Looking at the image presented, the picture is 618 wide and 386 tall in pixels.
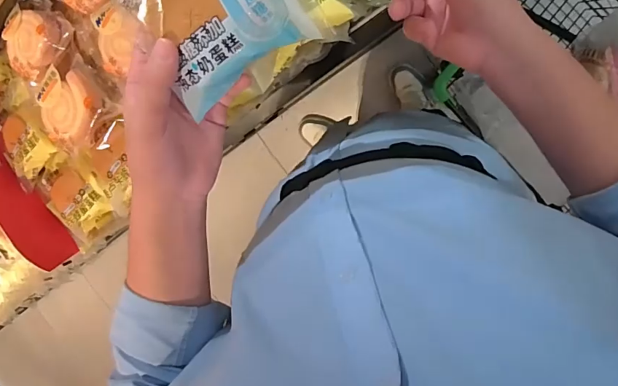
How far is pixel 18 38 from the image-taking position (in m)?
0.411

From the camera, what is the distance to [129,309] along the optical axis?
1.193ft

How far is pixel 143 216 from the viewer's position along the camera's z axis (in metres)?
0.330

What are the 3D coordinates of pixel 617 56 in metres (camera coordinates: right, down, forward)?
(0.588, -0.236, 0.679)

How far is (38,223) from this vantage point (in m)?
0.507

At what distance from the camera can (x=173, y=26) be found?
26.5 cm

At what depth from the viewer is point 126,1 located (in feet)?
0.845

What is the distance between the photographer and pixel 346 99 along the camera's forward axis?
1423 mm

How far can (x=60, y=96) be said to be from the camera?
0.422 metres

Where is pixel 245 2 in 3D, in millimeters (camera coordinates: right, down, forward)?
(-38, -108, 239)

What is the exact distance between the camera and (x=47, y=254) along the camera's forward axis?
49.1cm
